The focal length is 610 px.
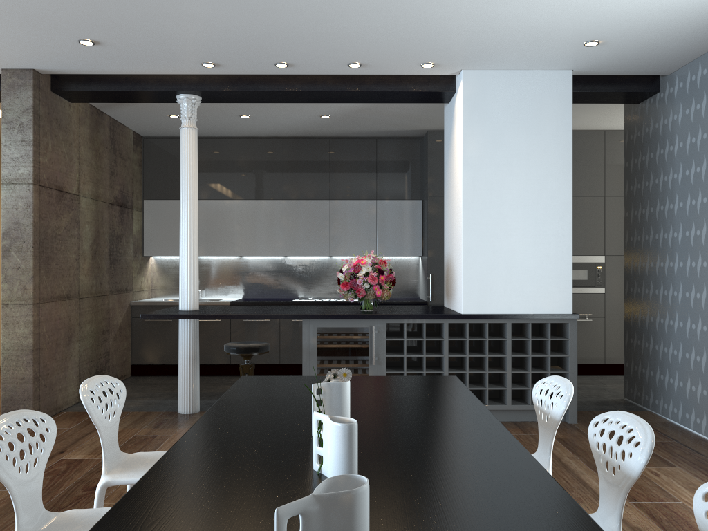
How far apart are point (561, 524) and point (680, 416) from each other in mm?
4349

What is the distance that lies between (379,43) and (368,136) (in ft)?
10.7

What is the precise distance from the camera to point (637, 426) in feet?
6.58

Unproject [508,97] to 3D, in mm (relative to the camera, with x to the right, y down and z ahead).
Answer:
(1304, -1421, 5175)

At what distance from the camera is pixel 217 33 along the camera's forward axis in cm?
436

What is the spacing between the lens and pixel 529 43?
4.55 metres

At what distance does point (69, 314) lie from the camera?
5.80 meters

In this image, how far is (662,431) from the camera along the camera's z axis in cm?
498

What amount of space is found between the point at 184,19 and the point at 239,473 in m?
3.33

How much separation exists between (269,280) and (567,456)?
4834 mm

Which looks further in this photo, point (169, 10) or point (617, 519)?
point (169, 10)

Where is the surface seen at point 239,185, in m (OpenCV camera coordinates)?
(-1.46, -1.02, 7.84)

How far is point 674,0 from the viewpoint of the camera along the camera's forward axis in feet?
12.5

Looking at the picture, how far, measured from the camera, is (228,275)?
8.20 metres

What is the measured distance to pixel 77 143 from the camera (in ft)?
19.6

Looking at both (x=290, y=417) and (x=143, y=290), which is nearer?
(x=290, y=417)

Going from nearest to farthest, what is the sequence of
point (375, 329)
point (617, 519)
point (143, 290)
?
point (617, 519) < point (375, 329) < point (143, 290)

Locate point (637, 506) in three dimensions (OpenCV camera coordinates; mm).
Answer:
(1581, 1345, 3424)

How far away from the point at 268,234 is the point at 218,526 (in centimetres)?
652

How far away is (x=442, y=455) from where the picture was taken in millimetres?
1987

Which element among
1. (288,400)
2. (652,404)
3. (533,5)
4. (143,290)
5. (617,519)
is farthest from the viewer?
(143,290)

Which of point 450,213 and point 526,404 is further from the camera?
point 450,213

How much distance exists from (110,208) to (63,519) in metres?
5.11
